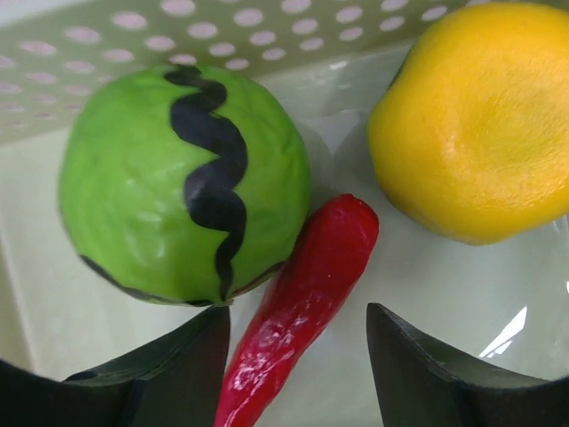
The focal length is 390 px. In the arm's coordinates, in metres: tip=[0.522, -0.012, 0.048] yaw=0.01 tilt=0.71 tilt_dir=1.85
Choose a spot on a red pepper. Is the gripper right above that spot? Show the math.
Red pepper: pixel (308, 293)
Where the gripper would land: (296, 313)
Error right in the picture: about 0.005 m
Error up in the picture: about 0.008 m
Picture right, in the arm's axes = (cos(yaw), sin(yaw)) = (cos(0.01), sin(0.01)) = (1.000, 0.010)
Picture up, in the arm's axes = (-sin(yaw), cos(yaw)) = (-0.010, 1.000)
Move = error right * picture right + error up * picture up = 0.005 * (1.000, 0.010) + 0.008 * (-0.010, 1.000) = (0.005, 0.008) m
New position = tip + move = (0.522, -0.012) + (0.005, 0.008) = (0.527, -0.004) m
Distance to move = sqrt(0.005^2 + 0.008^2) = 0.009 m
Lined up (within 0.02 m)? 0.009 < 0.02, so yes
